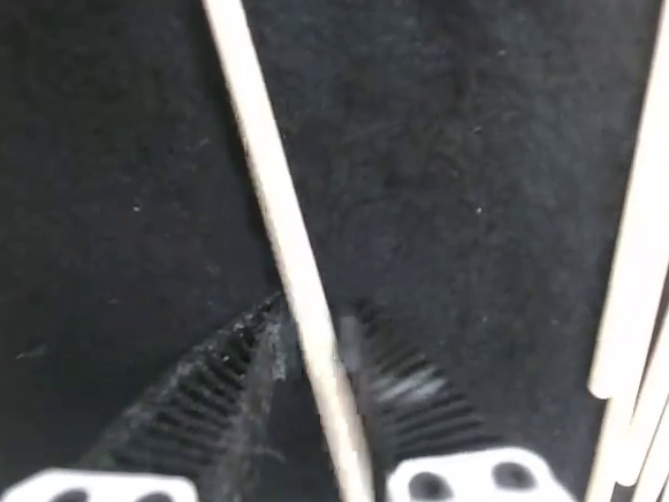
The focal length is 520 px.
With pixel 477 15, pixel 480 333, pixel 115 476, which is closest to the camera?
pixel 115 476

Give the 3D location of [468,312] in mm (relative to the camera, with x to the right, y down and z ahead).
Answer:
(32, 15, 125)

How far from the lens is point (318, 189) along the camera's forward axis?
115 mm

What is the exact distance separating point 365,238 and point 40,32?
78 mm

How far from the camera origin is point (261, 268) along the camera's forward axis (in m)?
0.121

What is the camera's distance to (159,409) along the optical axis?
9.2cm

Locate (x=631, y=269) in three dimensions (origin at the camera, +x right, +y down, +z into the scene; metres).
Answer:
(0.069, 0.004, 0.122)

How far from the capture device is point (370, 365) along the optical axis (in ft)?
0.343

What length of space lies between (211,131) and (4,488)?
0.378 feet

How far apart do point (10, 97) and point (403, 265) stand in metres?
0.091

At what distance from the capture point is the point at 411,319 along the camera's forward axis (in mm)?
126

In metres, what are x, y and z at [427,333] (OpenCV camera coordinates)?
(0.023, 0.020, 0.127)

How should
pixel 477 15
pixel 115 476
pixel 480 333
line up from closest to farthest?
pixel 115 476 < pixel 477 15 < pixel 480 333

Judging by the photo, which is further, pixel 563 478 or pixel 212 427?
pixel 563 478

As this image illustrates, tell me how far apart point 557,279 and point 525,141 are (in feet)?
0.111

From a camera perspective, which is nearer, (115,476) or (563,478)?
(115,476)

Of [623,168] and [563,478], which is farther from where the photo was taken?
[563,478]

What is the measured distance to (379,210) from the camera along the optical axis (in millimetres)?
117

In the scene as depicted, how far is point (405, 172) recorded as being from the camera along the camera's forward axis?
11.4 centimetres

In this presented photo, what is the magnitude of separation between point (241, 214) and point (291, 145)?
1.9 cm

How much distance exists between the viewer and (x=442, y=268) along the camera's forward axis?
12.1 cm

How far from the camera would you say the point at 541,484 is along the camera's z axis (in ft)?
0.253

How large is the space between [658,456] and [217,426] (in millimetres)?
120
